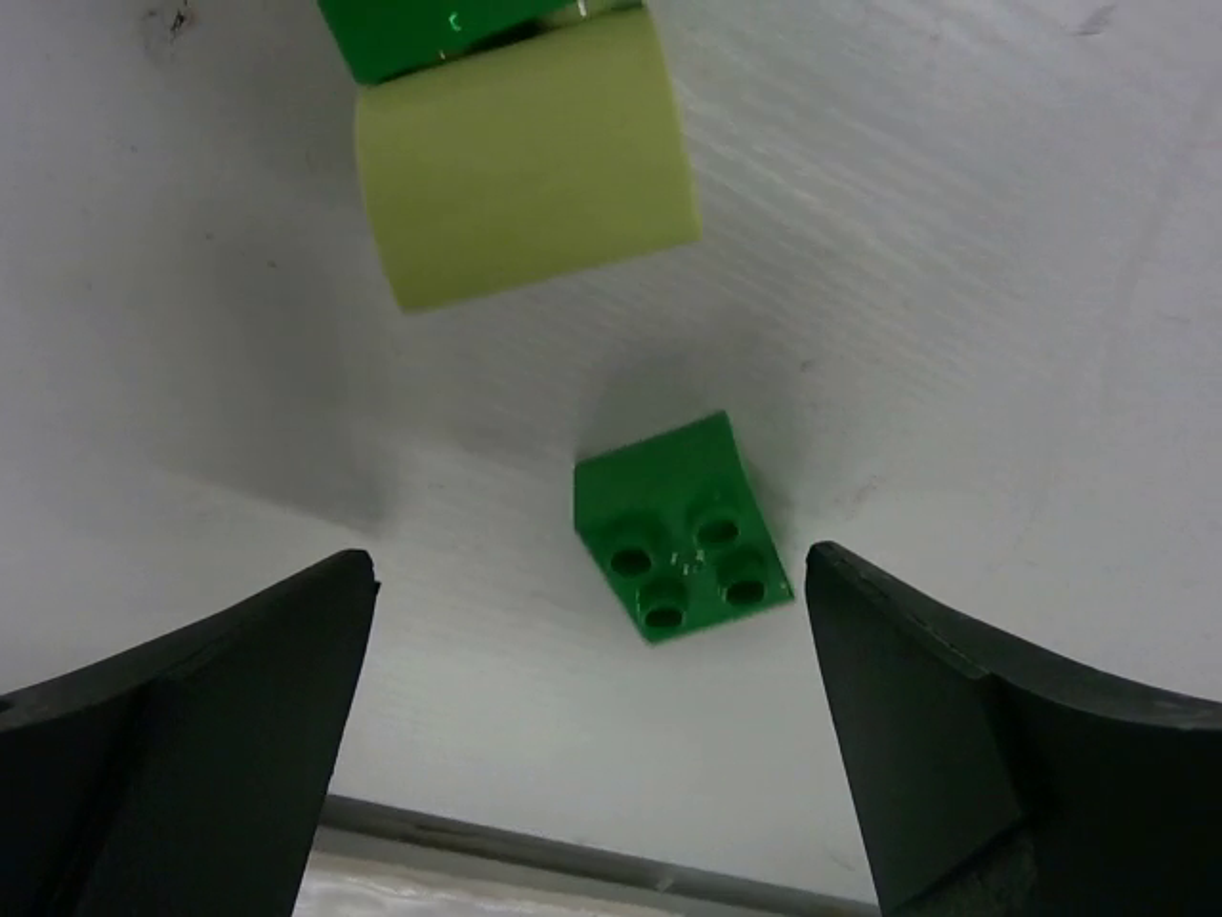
Considering only the small dark green lego at <682, 528> and the pale yellow-green lego at <524, 184>, is the small dark green lego at <682, 528> in the background or the foreground?
(A) the background
(B) the foreground
(A)
For which would a laser rangefinder at the camera measure a longer light flight time: the small dark green lego at <682, 528> or the pale yellow-green lego at <524, 184>?
(A) the pale yellow-green lego
(B) the small dark green lego
(B)
